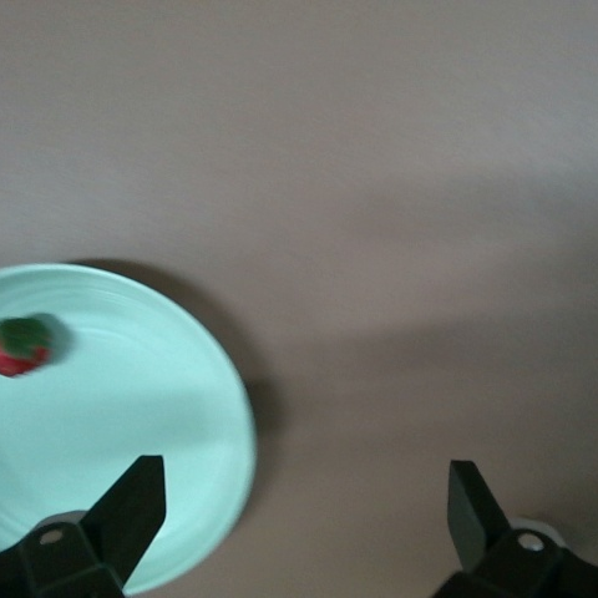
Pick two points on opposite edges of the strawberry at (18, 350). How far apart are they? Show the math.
Actual span ≈ 3.1 cm
Opposite edges: (6, 319), (28, 372)
Span in pixels = √((28 − 6)² + (372 − 319)²) = 57 px
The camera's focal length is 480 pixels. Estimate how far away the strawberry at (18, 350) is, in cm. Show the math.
Distance = focal length × actual span / span in pixels = 480 × 3.1 / 57 = 26.1 cm
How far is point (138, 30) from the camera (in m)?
0.250
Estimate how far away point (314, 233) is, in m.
0.274
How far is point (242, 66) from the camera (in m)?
0.255
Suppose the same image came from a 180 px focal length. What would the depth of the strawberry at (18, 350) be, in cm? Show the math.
Distance = focal length × actual span / span in pixels = 180 × 3.1 / 57 = 9.8 cm
